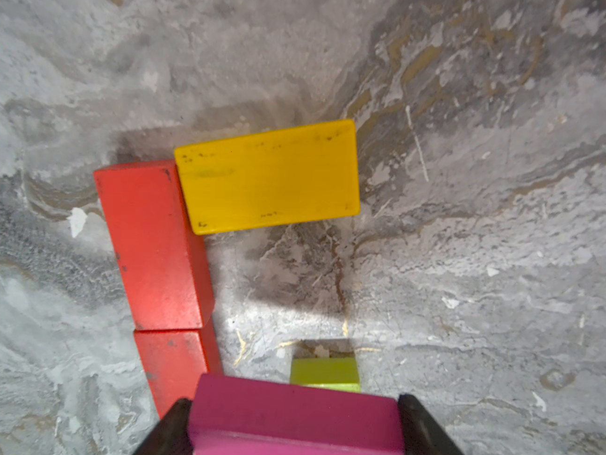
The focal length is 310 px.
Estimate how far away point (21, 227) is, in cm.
13.1
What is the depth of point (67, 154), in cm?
12.0
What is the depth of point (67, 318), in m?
0.145
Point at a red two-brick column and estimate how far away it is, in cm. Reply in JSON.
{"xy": [157, 276], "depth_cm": 11.8}
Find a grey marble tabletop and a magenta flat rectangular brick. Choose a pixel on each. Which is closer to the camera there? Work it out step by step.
Grey marble tabletop: pixel (545, 252), depth ≈ 12.2 cm
Magenta flat rectangular brick: pixel (293, 426), depth ≈ 8.3 cm
Comparison: 8.3 < 12.2
Closer: magenta flat rectangular brick
